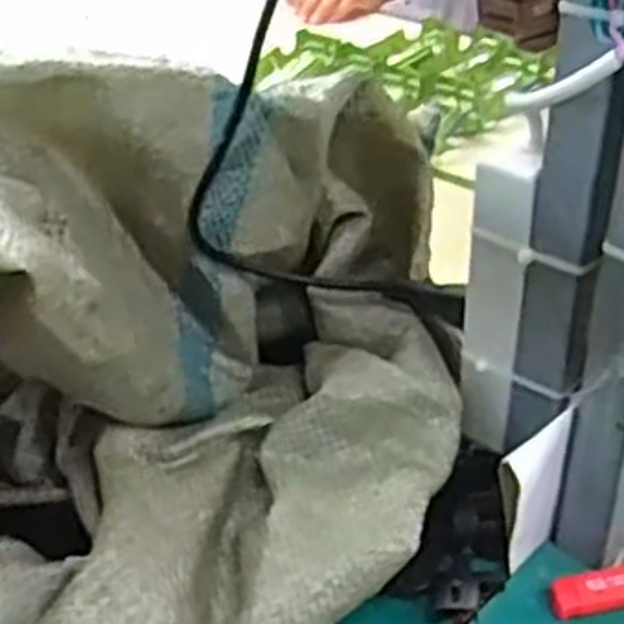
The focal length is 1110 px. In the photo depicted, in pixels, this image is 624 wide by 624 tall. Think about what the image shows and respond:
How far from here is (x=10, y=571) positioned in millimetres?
463

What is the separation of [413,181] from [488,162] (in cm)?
10.2

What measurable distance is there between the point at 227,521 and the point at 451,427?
0.116 meters

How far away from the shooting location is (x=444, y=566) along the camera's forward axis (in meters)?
0.539

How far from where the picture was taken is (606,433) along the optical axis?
0.504 metres

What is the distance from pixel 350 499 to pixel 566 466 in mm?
108

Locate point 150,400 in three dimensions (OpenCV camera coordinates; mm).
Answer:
(-74, 41, 521)

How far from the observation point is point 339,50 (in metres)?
1.057

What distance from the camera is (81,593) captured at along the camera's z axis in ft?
1.469

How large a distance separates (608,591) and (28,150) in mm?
339

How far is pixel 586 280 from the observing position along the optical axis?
48.7 centimetres

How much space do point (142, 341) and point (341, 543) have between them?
0.131m

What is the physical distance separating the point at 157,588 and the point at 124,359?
0.101 metres

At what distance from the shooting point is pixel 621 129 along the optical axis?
0.443 m

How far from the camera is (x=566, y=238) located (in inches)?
19.04

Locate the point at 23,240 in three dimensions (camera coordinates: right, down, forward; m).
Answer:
(-0.108, -0.026, 0.432)

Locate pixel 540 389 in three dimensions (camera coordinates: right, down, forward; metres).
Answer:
(0.110, 0.037, 0.529)

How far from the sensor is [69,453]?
552mm
